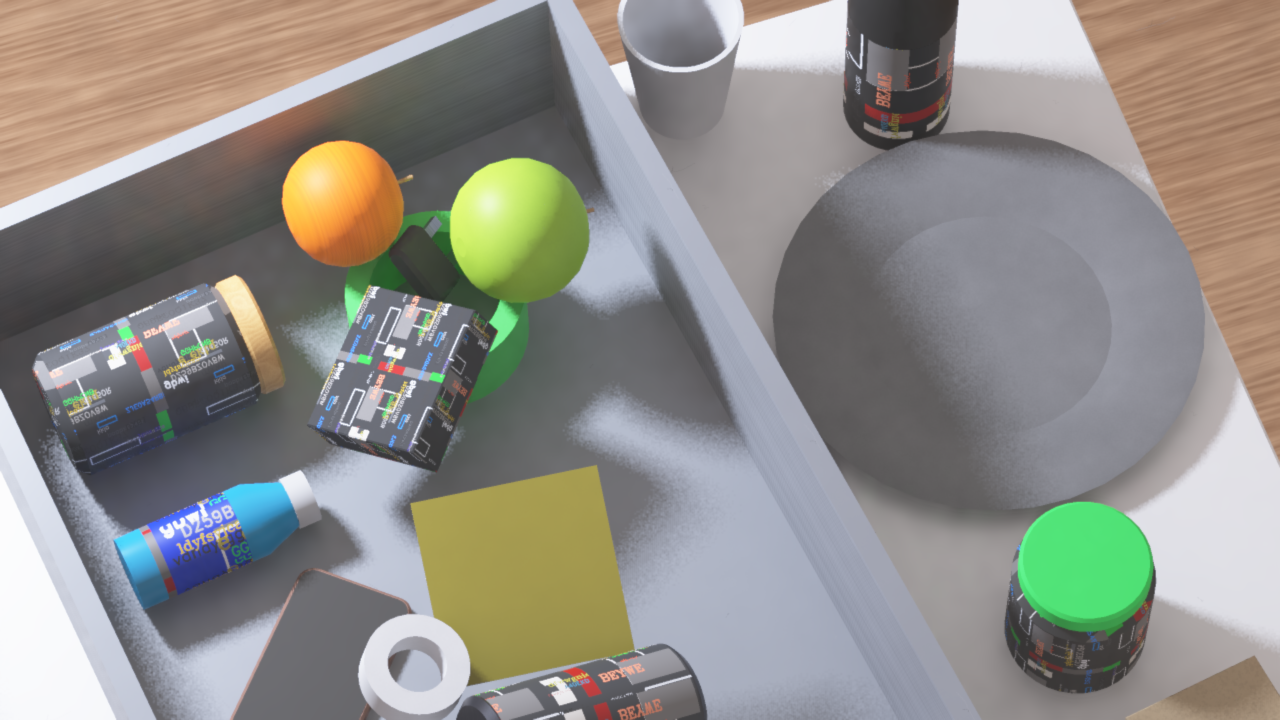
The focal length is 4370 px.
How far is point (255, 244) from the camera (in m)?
2.561
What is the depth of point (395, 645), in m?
2.325
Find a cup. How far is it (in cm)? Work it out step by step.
Position in the image: (681, 60)
Opposite edges: (630, 70), (732, 70)
Apparent span = 732 − 630 = 102 px
Real span ≈ 5.9 cm
Distance from the camera = focal length × real span / apparent span = 4370 × 5.9 / 102 = 252.8 cm
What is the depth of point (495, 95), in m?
2.559
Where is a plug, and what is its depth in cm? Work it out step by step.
Position in the image: (425, 262)
Opposite edges: (406, 229), (452, 287)
Apparent span = √((452 − 406)² + (287 − 229)²) = 74 px
Real span ≈ 4.3 cm
Distance from the camera = focal length × real span / apparent span = 4370 × 4.3 / 74 = 253.9 cm
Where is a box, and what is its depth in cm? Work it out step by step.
Position in the image: (403, 378)
Opposite edges: (369, 454), (436, 301)
Apparent span = √((436 − 369)² + (454 − 301)²) = 167 px
Real span ≈ 9.3 cm
Distance from the camera = focal length × real span / apparent span = 4370 × 9.3 / 167 = 243.4 cm
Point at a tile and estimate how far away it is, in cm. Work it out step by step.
Position in the image: (525, 574)
Opposite edges: (503, 484), (541, 670)
Apparent span = √((541 − 503)² + (670 − 484)²) = 190 px
Real span ≈ 10.2 cm
Distance from the camera = focal length × real span / apparent span = 4370 × 10.2 / 190 = 234.6 cm
